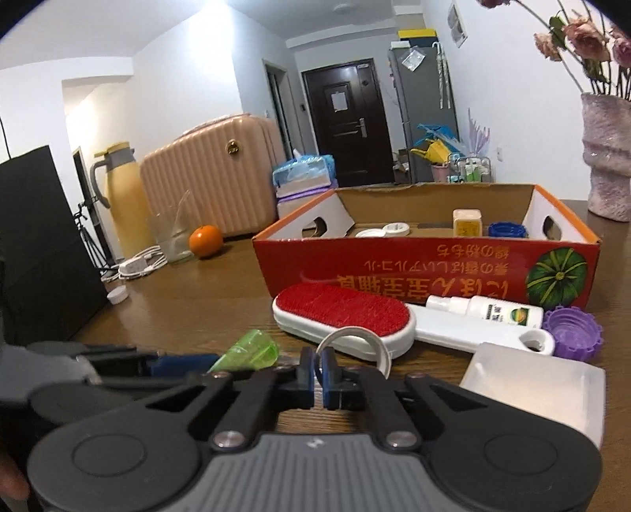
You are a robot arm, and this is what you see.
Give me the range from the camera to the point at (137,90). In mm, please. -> Approximately 2384 mm.
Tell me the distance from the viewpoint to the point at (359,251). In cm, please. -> Approximately 24.8 cm.
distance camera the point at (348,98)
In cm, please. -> Approximately 391.6 cm.
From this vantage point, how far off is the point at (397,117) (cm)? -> Approximately 388.0 cm.
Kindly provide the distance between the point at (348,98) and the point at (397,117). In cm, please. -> Approximately 82.6 cm.
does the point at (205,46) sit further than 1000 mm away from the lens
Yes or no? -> Yes.
